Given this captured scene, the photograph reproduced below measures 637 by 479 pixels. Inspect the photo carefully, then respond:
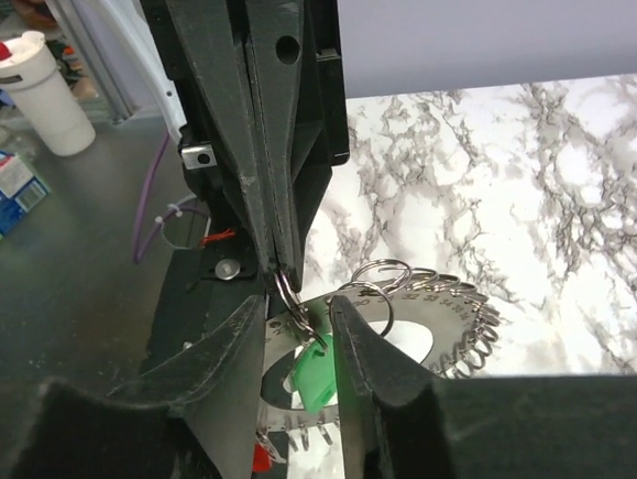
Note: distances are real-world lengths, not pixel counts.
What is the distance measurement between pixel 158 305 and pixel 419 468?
0.496 m

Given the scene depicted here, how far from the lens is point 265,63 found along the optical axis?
5.73 inches

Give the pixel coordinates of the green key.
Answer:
(315,372)

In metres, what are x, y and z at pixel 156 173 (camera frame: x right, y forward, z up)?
(-0.243, 0.647, 0.099)

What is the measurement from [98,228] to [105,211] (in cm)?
3.0

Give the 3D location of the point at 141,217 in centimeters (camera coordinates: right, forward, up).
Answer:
(-24.0, 58.3, 3.0)

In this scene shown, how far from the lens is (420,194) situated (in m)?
0.556

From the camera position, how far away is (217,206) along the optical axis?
0.515 m

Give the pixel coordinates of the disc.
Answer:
[445,314]

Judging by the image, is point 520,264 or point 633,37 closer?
point 520,264

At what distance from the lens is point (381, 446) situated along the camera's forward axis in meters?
0.051

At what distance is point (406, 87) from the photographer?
28.73 inches

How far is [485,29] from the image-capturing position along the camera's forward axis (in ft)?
2.157

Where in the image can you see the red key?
(260, 459)

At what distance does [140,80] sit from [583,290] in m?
0.721

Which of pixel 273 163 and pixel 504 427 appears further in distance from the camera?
pixel 273 163

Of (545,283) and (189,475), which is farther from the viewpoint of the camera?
(545,283)

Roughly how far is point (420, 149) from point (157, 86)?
0.355 meters

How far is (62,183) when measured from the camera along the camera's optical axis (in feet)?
2.158

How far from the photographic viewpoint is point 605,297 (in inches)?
17.10
